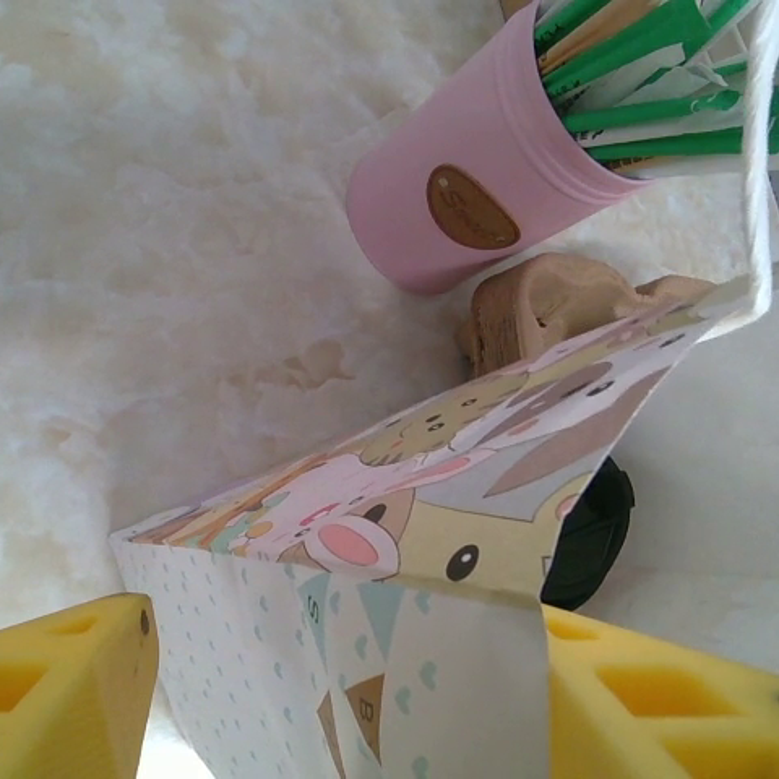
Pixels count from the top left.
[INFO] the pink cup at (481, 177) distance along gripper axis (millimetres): 256
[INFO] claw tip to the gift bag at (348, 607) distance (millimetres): 5
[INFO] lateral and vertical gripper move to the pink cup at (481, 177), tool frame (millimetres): right 77; up 31
